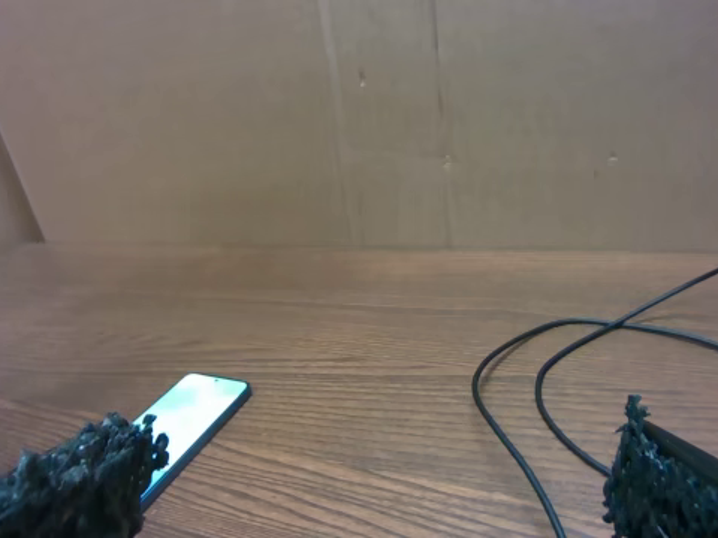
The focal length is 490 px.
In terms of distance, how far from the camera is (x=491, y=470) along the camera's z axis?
12.41 inches

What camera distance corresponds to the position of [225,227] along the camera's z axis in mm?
795

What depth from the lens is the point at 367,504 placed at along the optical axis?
0.309 m

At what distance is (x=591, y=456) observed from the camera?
30.7cm

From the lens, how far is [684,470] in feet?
0.236

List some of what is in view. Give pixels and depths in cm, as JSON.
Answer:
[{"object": "brown wall", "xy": [362, 120], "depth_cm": 63.0}]

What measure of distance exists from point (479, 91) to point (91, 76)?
602 mm

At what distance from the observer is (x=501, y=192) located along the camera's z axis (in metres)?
0.597

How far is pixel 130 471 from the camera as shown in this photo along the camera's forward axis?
90mm

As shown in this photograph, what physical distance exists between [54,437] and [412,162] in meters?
0.477

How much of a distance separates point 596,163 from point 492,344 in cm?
26.2

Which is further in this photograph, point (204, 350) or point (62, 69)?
point (62, 69)

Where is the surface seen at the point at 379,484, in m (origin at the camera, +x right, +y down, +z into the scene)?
(0.014, 0.143, 0.320)

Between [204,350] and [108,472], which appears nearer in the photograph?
[108,472]

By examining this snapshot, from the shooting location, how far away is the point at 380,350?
0.461m

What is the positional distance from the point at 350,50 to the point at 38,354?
509 mm

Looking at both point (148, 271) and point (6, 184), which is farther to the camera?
point (6, 184)

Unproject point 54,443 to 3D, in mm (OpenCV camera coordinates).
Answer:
(-253, 145, 418)
